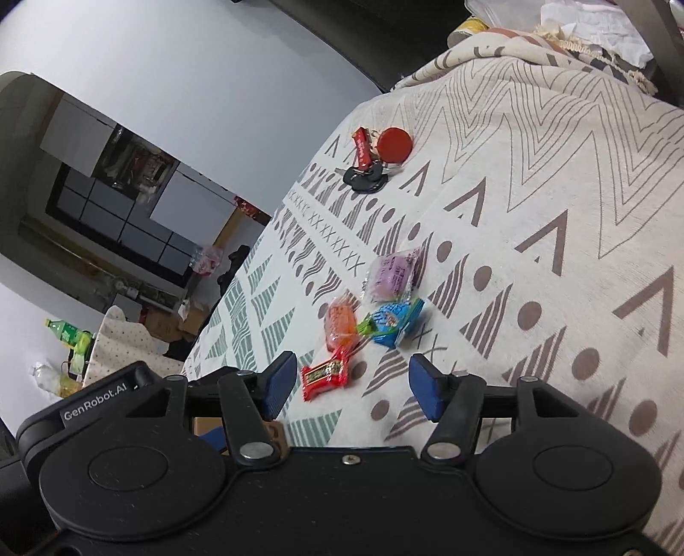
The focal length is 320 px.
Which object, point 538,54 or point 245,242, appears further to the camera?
point 245,242

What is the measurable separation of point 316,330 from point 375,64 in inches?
18.14

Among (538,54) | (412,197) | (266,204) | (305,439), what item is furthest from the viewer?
(266,204)

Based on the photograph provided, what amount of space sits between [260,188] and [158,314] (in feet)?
4.28

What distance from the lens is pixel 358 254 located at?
1.065 feet

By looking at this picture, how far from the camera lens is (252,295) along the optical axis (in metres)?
0.50

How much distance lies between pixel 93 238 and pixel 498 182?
3.58 m

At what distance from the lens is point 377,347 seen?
0.831ft

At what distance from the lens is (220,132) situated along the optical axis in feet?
3.92

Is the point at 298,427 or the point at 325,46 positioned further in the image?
the point at 325,46

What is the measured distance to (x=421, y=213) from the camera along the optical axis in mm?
274

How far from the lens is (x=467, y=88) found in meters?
0.24

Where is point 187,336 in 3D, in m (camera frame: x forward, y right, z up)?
(1.944, -1.101, -0.365)

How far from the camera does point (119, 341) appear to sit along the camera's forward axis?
875mm

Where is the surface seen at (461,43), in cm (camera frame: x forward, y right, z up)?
(24.7, 11.4, 24.7)

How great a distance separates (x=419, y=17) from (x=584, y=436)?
56.8 centimetres

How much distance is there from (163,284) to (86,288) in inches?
34.98

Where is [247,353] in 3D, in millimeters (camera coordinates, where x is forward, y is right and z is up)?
(427, -145, -99)

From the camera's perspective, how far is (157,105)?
1.01 metres

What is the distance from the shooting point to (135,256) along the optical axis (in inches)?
109.02

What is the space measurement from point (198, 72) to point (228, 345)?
3.912 feet

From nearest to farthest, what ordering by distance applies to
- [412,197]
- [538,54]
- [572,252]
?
[572,252] < [538,54] < [412,197]

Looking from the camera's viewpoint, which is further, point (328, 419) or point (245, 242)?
point (245, 242)
